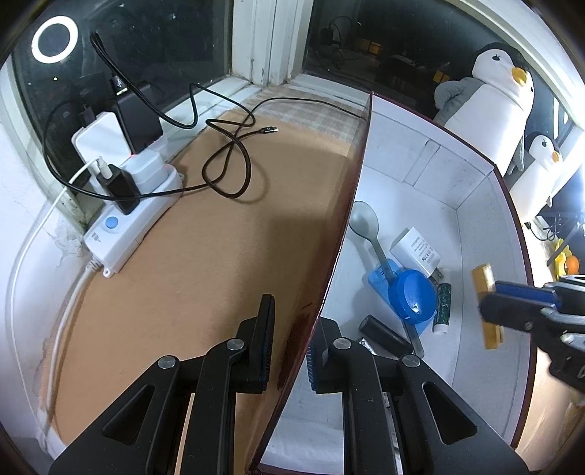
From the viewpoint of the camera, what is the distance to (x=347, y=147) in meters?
0.296

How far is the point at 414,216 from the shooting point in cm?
24.5

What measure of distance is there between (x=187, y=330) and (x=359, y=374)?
14.5 centimetres

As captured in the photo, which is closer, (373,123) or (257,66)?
(373,123)

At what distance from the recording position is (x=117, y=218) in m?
0.168

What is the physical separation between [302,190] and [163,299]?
7.02 inches

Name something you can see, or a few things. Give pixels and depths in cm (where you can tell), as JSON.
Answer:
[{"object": "clothespin", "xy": [482, 281]}, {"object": "black cylinder", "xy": [384, 331], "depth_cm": 16.2}]

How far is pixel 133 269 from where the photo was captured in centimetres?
17.5

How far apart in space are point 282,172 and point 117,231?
0.188 metres

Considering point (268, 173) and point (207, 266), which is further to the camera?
point (268, 173)

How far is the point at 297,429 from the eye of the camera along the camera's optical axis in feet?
0.423

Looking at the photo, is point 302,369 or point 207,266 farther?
point 207,266

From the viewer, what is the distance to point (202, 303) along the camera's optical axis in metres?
0.171

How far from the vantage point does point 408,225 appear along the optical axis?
0.236 metres

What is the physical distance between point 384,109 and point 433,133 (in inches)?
2.54

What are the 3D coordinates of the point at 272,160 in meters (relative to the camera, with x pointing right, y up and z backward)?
(-0.019, 0.101, -0.261)

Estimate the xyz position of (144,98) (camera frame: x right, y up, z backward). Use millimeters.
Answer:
(-125, 126, -135)

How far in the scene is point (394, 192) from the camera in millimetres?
259
